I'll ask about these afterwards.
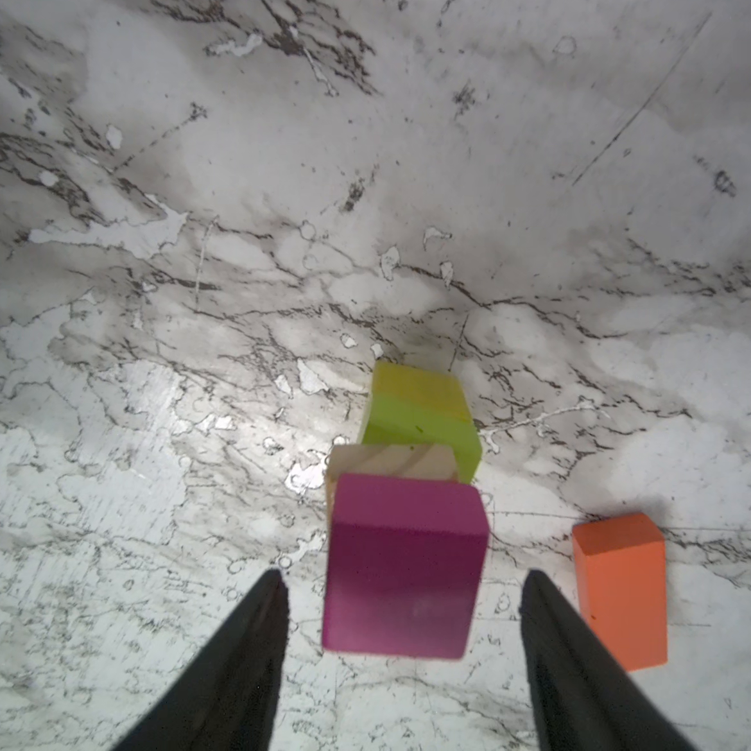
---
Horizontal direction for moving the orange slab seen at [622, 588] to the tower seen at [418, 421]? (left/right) left
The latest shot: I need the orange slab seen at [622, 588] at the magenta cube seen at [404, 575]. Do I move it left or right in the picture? left
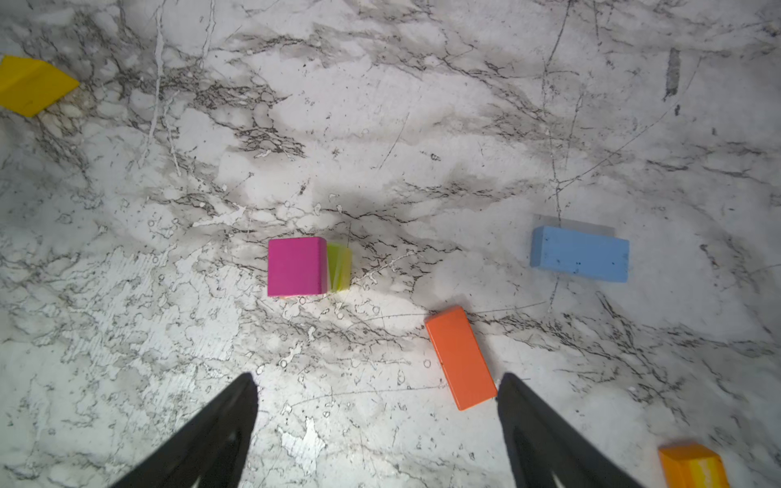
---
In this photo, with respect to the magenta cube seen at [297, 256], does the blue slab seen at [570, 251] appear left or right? right
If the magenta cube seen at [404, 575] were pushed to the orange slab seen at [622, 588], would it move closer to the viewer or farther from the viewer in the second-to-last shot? farther
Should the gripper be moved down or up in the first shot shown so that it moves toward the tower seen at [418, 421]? up
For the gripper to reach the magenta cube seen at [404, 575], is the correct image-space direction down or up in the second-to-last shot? up
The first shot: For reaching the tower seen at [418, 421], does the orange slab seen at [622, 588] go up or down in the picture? up
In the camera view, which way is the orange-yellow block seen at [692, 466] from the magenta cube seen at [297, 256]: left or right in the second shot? right
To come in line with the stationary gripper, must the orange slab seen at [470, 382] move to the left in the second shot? yes
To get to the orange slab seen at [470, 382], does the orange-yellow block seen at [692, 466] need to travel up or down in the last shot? up
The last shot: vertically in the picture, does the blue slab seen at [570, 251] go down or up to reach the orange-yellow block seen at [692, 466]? down
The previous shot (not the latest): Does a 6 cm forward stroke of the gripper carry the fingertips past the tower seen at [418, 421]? yes
